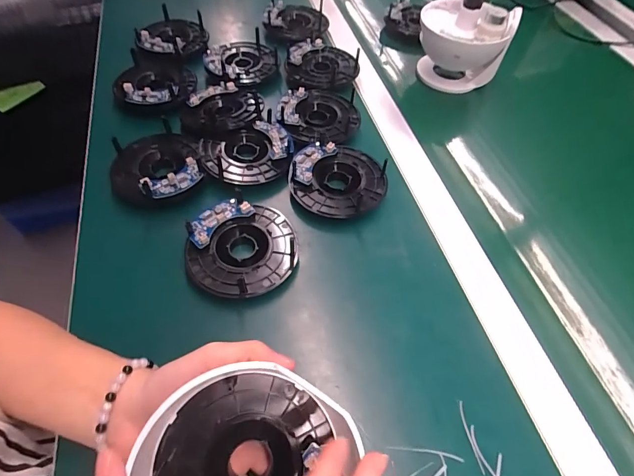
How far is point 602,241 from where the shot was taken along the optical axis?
1.19 metres

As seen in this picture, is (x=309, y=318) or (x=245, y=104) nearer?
(x=309, y=318)

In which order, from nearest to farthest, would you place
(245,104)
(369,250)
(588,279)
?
(369,250)
(245,104)
(588,279)

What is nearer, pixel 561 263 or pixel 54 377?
pixel 54 377

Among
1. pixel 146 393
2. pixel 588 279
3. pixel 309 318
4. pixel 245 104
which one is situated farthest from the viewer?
pixel 588 279

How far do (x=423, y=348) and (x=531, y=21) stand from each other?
0.75 m

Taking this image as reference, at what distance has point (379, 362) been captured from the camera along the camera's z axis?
1.001 ft

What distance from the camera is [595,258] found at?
4.017 ft

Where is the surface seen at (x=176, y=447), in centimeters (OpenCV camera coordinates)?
(-7.8, 11.7, 20.3)

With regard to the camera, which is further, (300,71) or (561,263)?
(561,263)

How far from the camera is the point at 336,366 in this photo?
0.990 ft

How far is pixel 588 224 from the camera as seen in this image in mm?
1185

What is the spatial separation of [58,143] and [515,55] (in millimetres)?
1025

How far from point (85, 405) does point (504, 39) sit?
583mm

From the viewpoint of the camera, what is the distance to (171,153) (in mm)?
410

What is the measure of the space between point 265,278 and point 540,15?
77.4cm

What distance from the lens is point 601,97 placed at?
93.2cm

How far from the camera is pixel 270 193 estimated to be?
0.41m

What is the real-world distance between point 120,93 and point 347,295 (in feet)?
1.21

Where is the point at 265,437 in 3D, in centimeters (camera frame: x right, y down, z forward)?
(-3.0, 11.5, 21.1)

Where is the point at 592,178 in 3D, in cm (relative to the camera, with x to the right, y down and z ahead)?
(80.3, -17.3, 112.3)

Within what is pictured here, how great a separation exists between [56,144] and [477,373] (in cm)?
94.1

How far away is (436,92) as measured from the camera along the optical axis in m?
0.57
